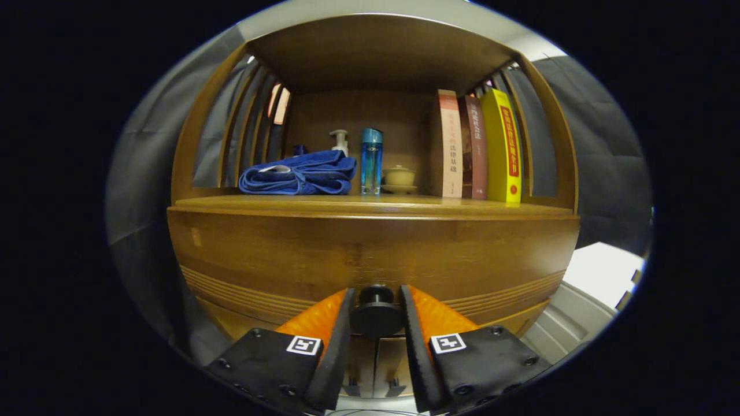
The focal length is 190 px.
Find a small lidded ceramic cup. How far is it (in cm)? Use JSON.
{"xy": [399, 178], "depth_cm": 43.5}
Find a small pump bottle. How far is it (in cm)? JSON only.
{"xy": [340, 141], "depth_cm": 46.8}
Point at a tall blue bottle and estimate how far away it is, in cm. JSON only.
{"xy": [371, 160], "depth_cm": 45.3}
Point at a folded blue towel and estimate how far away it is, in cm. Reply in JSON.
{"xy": [300, 173], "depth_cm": 25.4}
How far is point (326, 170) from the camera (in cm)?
27.4
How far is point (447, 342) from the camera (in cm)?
6.2
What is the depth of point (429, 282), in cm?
15.9
